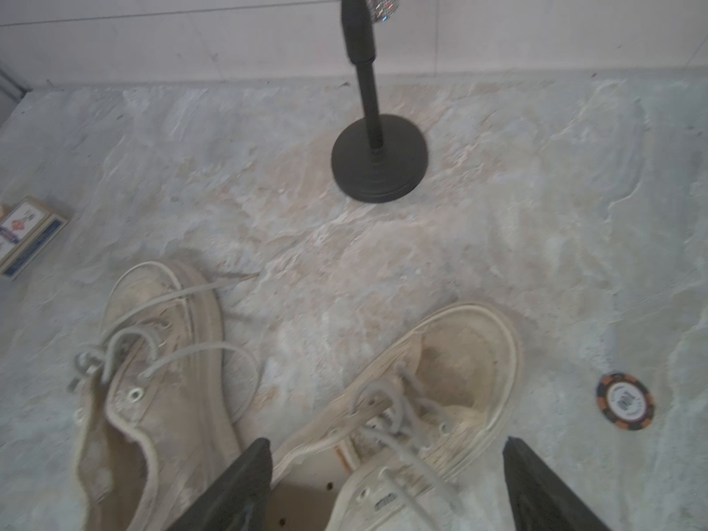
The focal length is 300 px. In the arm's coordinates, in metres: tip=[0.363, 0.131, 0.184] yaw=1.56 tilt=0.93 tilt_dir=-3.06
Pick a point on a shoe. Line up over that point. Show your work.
Shoe: at (416, 417)
Spot straight below the gripper: (411, 445)
Gap right in the picture ≈ 0.004 m
Gap up in the picture ≈ 0.016 m
Picture right, in the arm's axes = (cos(yaw), sin(yaw)) = (cos(1.56), sin(1.56)) = (0.011, 1.000)
Picture up, in the arm's axes = (-sin(yaw), cos(yaw)) = (-1.000, 0.011)
Move = gap right × picture right + gap up × picture up = 0.004 × (0.011, 1.000) + 0.016 × (-1.000, 0.011) = (-0.016, 0.004) m
Target = tip + move = (0.363, 0.131) + (-0.016, 0.004) = (0.347, 0.135) m
Length of the move = √((-0.016)² + 0.004²) = 0.016 m
Lined up already (within 0.02 m)? 0.016 < 0.02, so yes
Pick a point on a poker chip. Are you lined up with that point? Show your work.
Poker chip: at (625, 401)
Spot straight below the gripper: (411, 445)
Gap right in the picture ≈ 0.170 m
Gap up in the picture ≈ 0.030 m
Picture right, in the arm's axes = (cos(yaw), sin(yaw)) = (cos(1.56), sin(1.56)) = (0.011, 1.000)
Picture up, in the arm's axes = (-sin(yaw), cos(yaw)) = (-1.000, 0.011)
Move = gap right × picture right + gap up × picture up = 0.170 × (0.011, 1.000) + 0.030 × (-1.000, 0.011) = (-0.028, 0.170) m
Target = tip + move = (0.363, 0.131) + (-0.028, 0.170) = (0.335, 0.301) m
Length of the move = √((-0.028)² + 0.170²) = 0.172 m
Lined up (within 0.02 m)? 0.172 ≥ 0.02, so no
